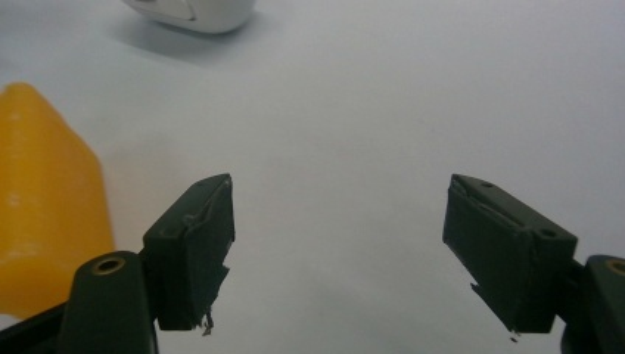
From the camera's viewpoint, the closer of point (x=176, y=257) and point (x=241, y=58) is point (x=176, y=257).
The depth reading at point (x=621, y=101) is 22.3 cm.
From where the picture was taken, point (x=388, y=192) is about 18.9 cm away.
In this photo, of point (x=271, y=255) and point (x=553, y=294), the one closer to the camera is point (x=553, y=294).
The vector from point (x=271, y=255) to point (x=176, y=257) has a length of 10.8 cm.
